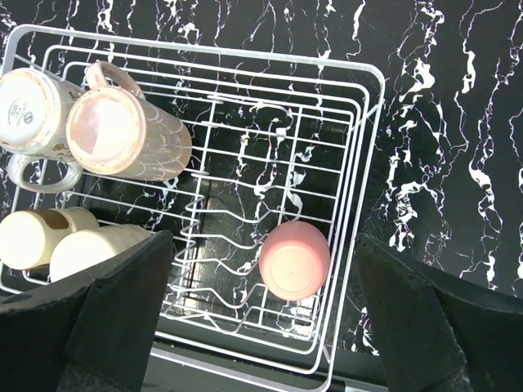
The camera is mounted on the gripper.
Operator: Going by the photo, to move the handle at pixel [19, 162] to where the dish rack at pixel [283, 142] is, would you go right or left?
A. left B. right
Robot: B. right
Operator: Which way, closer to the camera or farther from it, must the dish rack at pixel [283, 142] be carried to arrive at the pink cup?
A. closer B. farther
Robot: A. closer
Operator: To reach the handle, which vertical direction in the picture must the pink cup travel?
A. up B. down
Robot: A. up
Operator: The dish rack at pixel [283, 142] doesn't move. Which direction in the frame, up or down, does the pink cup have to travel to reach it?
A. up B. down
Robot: A. up
